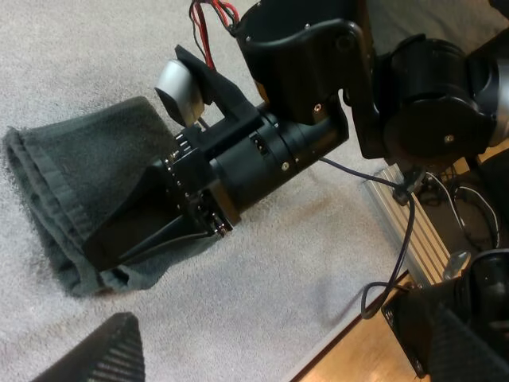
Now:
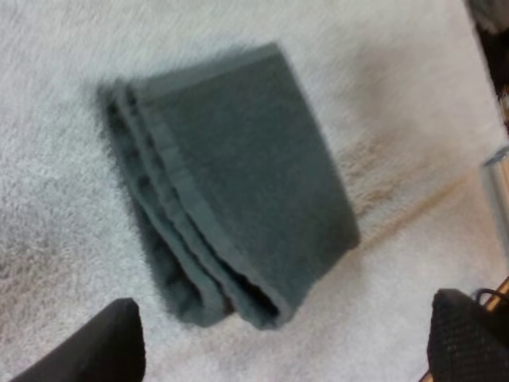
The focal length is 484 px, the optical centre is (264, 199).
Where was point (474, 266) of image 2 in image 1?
[362, 262]
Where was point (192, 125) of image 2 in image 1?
[72, 156]
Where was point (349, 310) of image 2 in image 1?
[231, 294]
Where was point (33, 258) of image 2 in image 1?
out of view
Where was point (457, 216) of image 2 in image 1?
[338, 221]
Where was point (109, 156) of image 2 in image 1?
[3, 180]
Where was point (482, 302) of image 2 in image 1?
[376, 292]
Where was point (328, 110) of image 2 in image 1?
hidden
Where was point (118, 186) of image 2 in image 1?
[11, 200]
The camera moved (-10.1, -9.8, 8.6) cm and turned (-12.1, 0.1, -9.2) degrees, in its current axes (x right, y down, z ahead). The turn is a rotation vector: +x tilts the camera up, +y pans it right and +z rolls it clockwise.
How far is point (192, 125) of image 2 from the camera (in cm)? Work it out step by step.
Same point in image 1: (72, 156)
Lens distortion: small
With the camera's turn undone = (72, 156) rotated by (12.1, -0.1, 9.2) degrees = (80, 17)
Shift in x = 80 − 192 = -112 px
Pixels from centre = 80 − 264 = -184 px
Depth = (focal length × move right − pixels from centre × move ahead) / shift = (484 × (-10.1) − (-184) × 8.6) / (-112) = (-4888.4 − (-1582.4)) / (-112) = -3306 / (-112) = 29.5 cm
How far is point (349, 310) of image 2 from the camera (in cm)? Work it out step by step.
Same point in image 1: (231, 294)
Lens distortion: small
With the camera's turn undone = (231, 294) rotated by (12.1, -0.1, 9.2) degrees = (224, 185)
Shift in x = 224 − 349 = -125 px
Pixels from centre = 224 − 264 = -40 px
Depth = (focal length × move right − pixels from centre × move ahead) / shift = (484 × (-10.1) − (-40) × 8.6) / (-125) = (-4888.4 − (-344)) / (-125) = -4544.4 / (-125) = 36.4 cm
